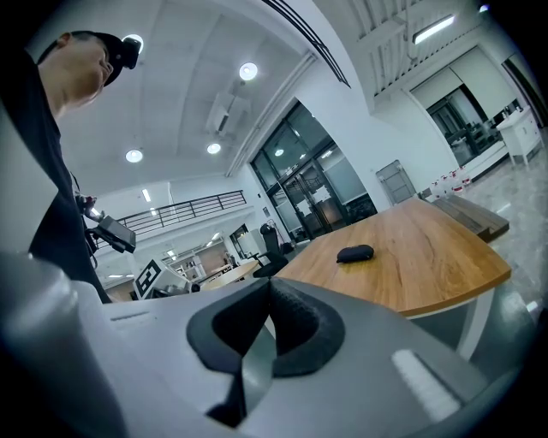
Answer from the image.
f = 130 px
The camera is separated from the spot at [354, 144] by 254.4cm.
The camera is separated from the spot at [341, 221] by 363.2cm.
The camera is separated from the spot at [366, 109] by 203.3cm.
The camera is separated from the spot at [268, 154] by 495.0cm.
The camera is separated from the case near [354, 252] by 45.6cm.
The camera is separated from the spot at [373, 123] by 205.9cm.
